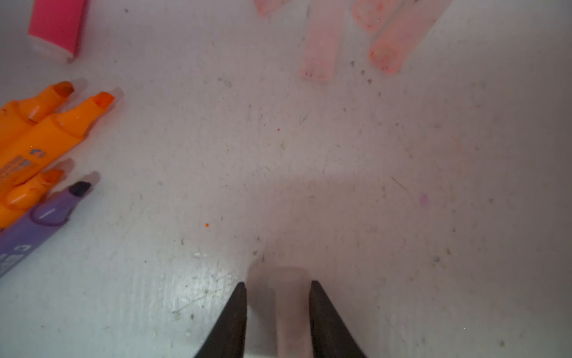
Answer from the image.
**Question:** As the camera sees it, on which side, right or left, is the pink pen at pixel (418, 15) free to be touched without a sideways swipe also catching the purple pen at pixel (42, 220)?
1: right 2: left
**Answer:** 1

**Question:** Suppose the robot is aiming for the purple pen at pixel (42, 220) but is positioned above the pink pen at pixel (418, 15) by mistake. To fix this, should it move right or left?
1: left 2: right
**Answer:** 1

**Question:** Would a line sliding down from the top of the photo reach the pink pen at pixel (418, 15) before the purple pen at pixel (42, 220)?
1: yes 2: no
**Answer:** 1

